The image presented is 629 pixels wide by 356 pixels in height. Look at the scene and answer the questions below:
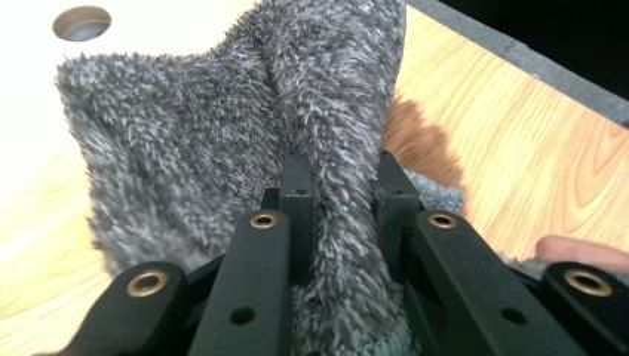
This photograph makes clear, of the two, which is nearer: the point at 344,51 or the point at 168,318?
the point at 168,318

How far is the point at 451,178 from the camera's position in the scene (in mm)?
241

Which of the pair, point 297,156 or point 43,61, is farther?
point 43,61

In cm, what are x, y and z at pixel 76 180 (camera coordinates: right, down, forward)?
(-15.9, 0.1, 21.3)

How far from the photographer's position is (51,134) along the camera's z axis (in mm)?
228

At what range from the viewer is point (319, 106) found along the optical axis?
0.10 metres

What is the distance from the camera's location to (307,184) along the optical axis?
8.7 centimetres

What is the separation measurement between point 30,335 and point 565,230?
0.34 metres

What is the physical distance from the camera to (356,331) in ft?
0.26

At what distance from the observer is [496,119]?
0.898 feet

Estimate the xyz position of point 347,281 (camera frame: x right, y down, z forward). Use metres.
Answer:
(0.008, 0.026, 0.081)

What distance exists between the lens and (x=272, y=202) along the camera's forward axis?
94mm

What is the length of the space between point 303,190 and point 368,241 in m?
0.02

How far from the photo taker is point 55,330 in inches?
6.81

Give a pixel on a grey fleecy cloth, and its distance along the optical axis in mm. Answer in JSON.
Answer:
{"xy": [224, 141], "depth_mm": 160}

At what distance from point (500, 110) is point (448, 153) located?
7.4 cm

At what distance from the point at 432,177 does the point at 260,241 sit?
0.20 metres

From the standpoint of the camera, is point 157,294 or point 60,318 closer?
point 157,294
